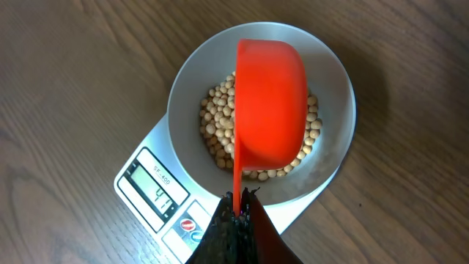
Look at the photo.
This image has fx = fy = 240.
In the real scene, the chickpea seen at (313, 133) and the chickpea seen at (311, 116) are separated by 1.3 centimetres, point to point.
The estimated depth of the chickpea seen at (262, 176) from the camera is 18.2 centimetres.
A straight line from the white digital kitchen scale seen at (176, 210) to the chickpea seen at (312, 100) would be 15.6 centimetres long.
